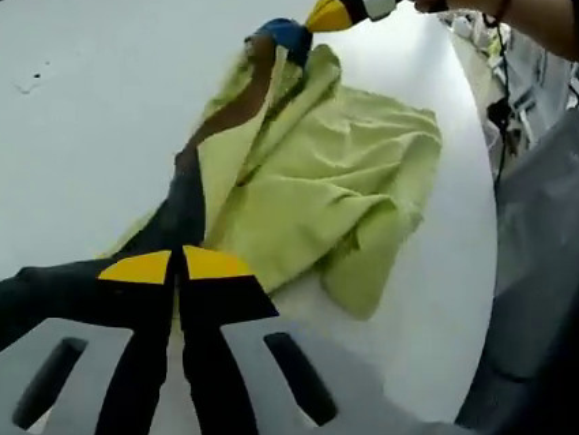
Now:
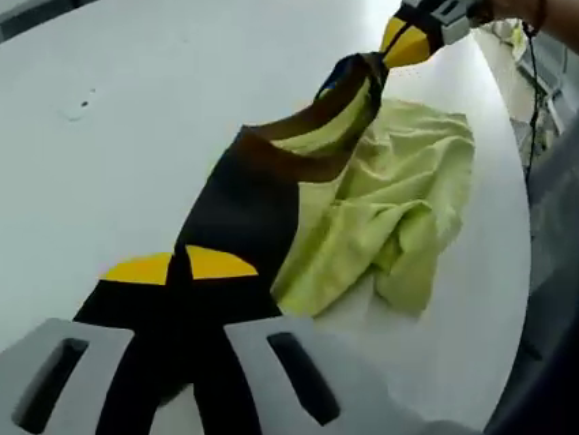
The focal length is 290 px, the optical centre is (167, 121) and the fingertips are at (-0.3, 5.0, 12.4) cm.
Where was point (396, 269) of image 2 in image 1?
[347, 264]
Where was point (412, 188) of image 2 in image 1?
[371, 179]
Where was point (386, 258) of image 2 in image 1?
[340, 250]
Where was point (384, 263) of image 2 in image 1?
[336, 256]
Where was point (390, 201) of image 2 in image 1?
[345, 189]
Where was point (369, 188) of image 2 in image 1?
[320, 173]
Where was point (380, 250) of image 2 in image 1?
[339, 241]
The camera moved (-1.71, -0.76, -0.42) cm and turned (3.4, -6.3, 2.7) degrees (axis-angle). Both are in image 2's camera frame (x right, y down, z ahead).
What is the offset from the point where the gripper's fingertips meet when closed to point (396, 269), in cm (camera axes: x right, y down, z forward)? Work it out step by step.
Match in image 1: (347, 264)
Lens distortion: too large to triangulate
Depth ~ 11.3 cm
Right of the camera ~ 13.4 cm
Down from the camera ~ 8.7 cm
From the fingertips = (right, down, depth) - fingertips = (13.4, 8.7, 11.3) - (-0.3, 5.0, 12.4) = (13.7, 3.7, -1.1) cm
Between the fingers? no
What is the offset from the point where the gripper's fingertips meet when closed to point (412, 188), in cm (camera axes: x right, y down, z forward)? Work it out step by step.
Match in image 1: (371, 179)
Lens distortion: too large to triangulate
Depth ~ 17.4 cm
Right of the camera ~ 20.6 cm
Down from the camera ~ 5.7 cm
From the fingertips = (right, down, depth) - fingertips = (20.6, 5.7, 17.4) - (-0.3, 5.0, 12.4) = (20.9, 0.7, 5.0) cm
Between the fingers? no
